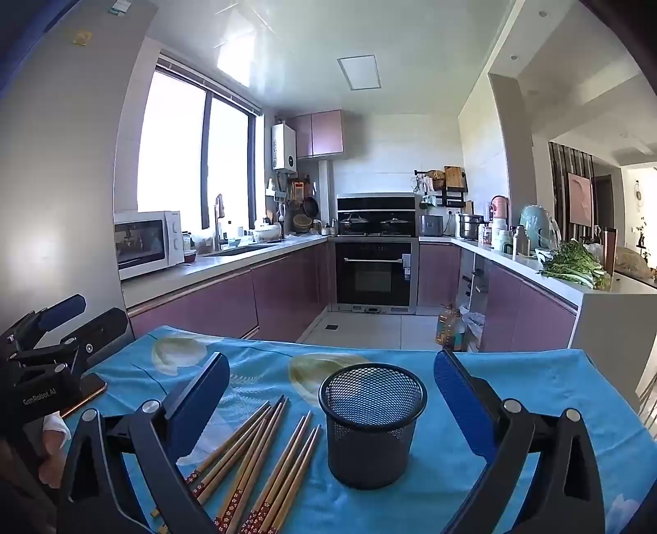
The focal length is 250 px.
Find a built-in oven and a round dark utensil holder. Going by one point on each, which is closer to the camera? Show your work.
Built-in oven: at (375, 269), depth ≈ 247.0 cm
Round dark utensil holder: at (357, 438), depth ≈ 16.0 cm
Comparison: 16.0 < 247.0
Closer to the camera: round dark utensil holder
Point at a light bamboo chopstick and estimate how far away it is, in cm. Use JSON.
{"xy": [292, 492], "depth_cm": 17.3}
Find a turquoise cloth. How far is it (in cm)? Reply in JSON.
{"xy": [144, 364], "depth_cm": 36.7}
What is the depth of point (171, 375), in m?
0.35
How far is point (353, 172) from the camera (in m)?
2.81
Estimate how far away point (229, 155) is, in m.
1.98
